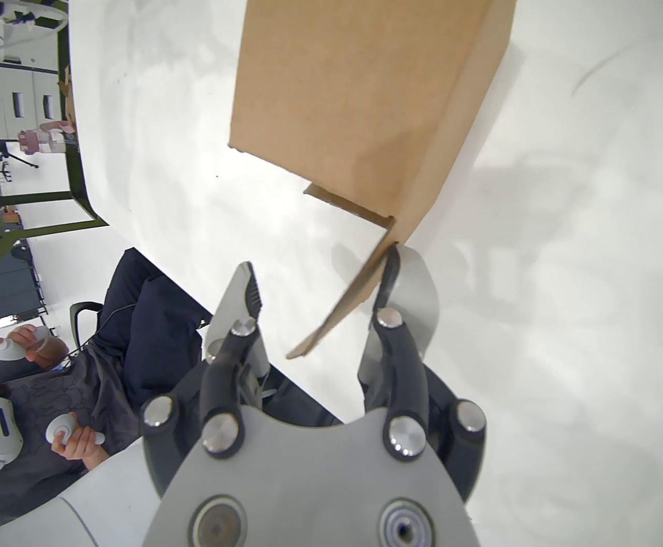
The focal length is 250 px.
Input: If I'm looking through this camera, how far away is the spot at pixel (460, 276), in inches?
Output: The distance from the camera to the spot at pixel (460, 276) is 5.8 inches.
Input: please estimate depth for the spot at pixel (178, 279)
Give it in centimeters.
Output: The spot at pixel (178, 279) appears at a camera distance of 34.1 centimeters.
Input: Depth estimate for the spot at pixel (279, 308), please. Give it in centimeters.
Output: The camera sees the spot at pixel (279, 308) at a depth of 24.8 centimeters.
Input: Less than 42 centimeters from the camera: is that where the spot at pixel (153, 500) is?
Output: Yes
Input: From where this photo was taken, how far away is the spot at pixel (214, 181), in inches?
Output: From the lens, the spot at pixel (214, 181) is about 9.6 inches away.
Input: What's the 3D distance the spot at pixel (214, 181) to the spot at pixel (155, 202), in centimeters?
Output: distance from the spot at pixel (214, 181) to the spot at pixel (155, 202) is roughly 13.5 centimeters
